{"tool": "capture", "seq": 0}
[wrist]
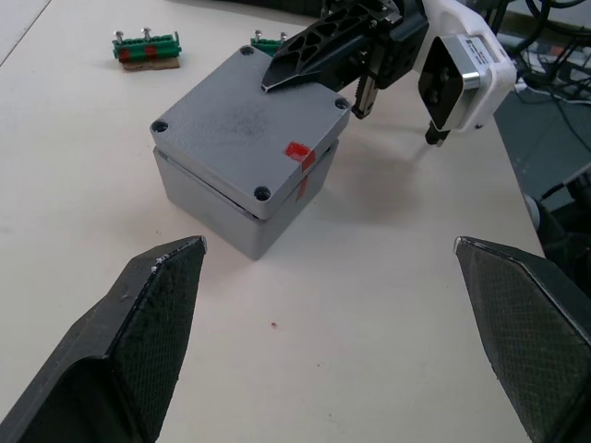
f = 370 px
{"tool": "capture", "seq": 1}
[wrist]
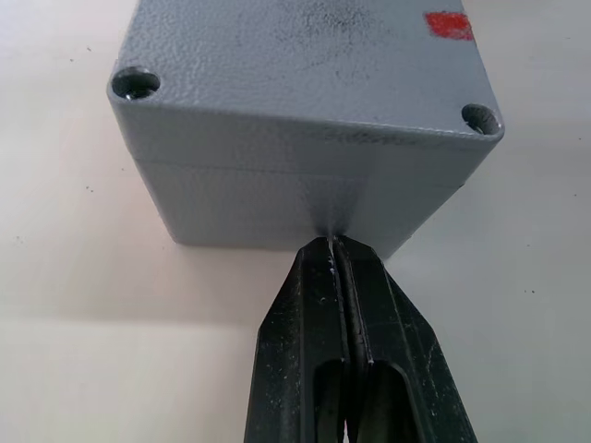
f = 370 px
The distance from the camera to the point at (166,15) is 68 mm.
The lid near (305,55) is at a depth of 67 mm.
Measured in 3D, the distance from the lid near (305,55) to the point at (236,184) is 28 mm.
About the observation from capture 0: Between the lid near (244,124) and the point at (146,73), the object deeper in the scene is the point at (146,73).
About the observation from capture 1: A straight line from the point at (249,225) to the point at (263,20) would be 45 mm long.
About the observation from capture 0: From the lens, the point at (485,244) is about 88 mm away.
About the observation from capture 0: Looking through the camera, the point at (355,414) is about 180 mm away.
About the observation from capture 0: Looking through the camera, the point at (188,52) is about 311 mm away.
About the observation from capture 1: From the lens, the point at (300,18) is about 72 mm away.
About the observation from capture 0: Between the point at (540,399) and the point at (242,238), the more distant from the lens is the point at (242,238).
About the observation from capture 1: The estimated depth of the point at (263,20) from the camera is 70 mm.
